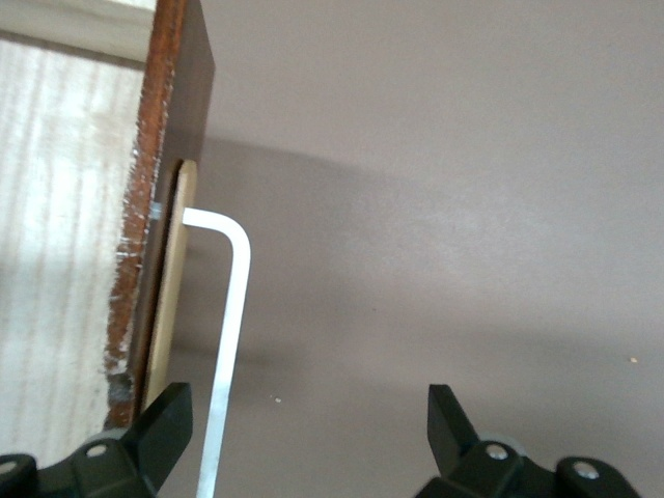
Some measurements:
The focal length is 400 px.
In camera coordinates, the point at (297, 151) has a depth of 0.32 m.
Depth comparison of the point at (330, 51) and the point at (74, 357): the farther is the point at (330, 51).
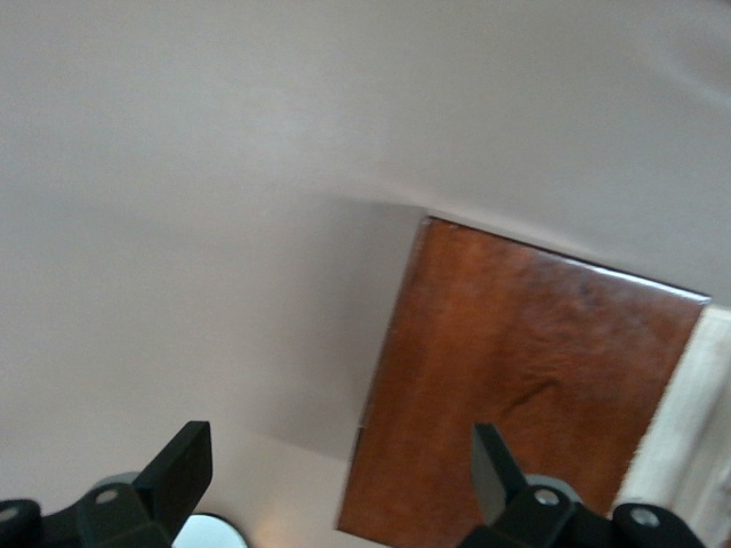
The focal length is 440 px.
In camera coordinates, the point at (144, 255) has a depth of 0.66 m.
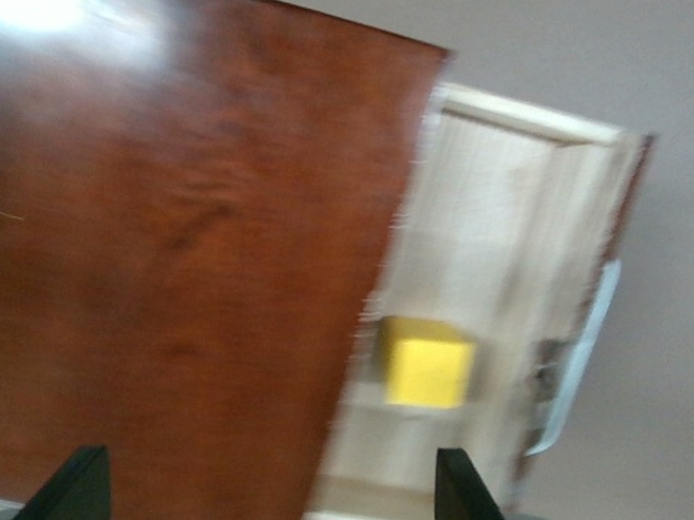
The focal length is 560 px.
In camera coordinates, the point at (412, 277) has a depth of 0.55 m.
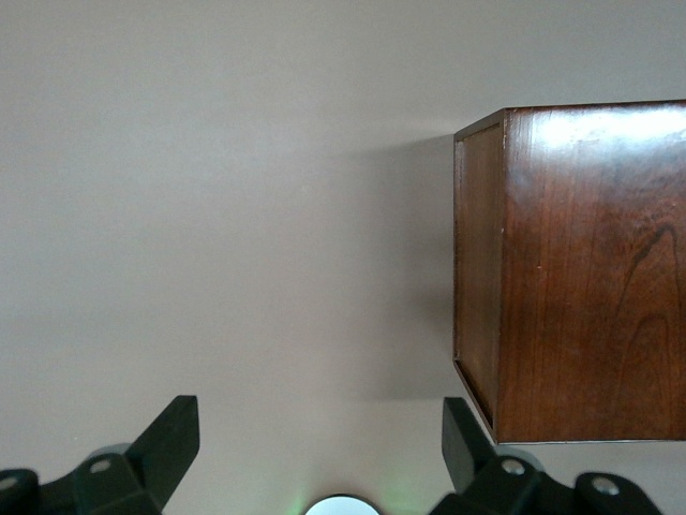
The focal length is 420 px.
In camera coordinates, the point at (639, 238) has a depth of 0.40 m.
